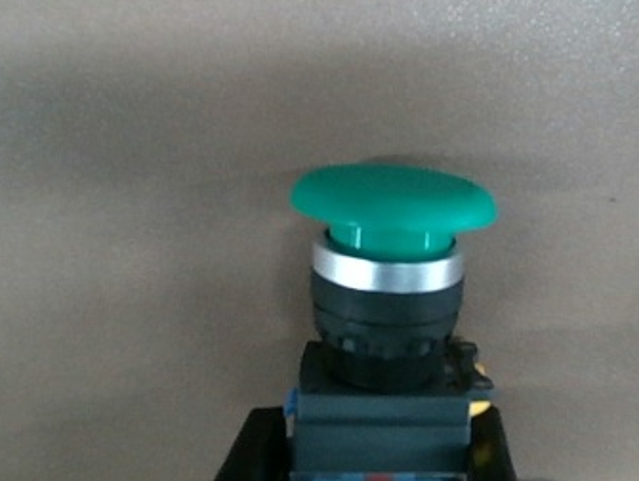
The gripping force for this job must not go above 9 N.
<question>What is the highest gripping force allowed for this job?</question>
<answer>9 N</answer>
<question>Can you tell how far the small green-capped push button at pixel x=390, y=365 is from the camera? Use m. Number only.</question>
<answer>0.138</answer>
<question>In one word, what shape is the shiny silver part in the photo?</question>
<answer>Ring</answer>
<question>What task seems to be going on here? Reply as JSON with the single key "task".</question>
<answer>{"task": "gripping or picking up a push button"}</answer>
<question>The spot at pixel x=29, y=281 vs the spot at pixel x=538, y=44, which is nearer the lens?</question>
<answer>spot at pixel x=538, y=44</answer>
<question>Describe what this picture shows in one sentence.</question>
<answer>A push button with a wide green cap, a silver ring and a dark body sits between two black gripper fingers, against a plain brownish-grey surface.</answer>
